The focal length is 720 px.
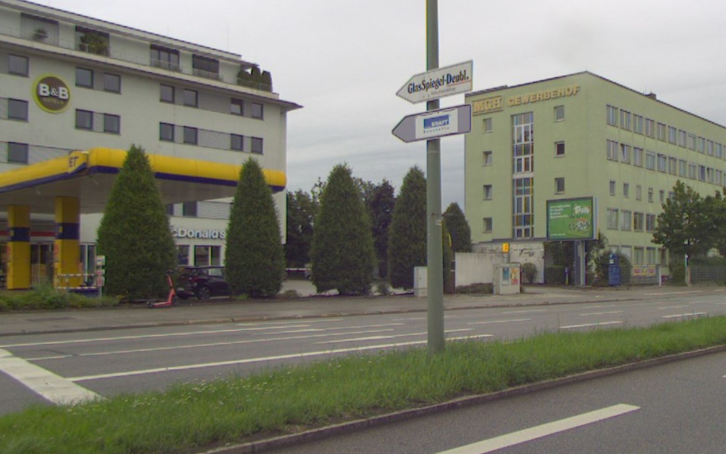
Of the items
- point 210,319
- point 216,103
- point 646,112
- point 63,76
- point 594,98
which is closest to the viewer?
point 210,319

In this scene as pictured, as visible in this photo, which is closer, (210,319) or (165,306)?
(210,319)

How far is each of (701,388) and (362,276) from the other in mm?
24808

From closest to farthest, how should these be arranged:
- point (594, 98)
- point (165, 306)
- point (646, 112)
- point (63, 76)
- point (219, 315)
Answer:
point (219, 315) < point (165, 306) < point (63, 76) < point (594, 98) < point (646, 112)

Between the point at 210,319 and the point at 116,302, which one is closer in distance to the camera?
the point at 210,319

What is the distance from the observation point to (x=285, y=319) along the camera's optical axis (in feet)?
63.3

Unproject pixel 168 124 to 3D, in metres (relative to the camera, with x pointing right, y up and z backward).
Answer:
(-14.65, 7.48, -56.24)

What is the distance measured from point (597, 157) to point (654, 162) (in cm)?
1243

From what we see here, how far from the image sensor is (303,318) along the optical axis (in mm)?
19993

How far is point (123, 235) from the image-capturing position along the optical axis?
994 inches

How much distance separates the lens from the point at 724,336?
1238 centimetres

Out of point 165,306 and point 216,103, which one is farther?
point 216,103

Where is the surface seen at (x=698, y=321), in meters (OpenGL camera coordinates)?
(6.35, -1.72, -13.05)

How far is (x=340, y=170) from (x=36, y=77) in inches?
1055

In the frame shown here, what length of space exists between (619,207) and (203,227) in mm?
40151

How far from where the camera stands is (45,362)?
420 inches

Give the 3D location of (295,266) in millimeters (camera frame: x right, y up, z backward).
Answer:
(-6700, -3848, -73439)

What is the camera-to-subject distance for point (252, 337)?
14.0 metres

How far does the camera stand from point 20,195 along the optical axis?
4048 cm

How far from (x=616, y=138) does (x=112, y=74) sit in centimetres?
4595

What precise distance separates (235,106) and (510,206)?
93.1ft

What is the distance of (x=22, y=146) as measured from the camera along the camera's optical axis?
161 feet

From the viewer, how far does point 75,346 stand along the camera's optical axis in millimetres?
13168
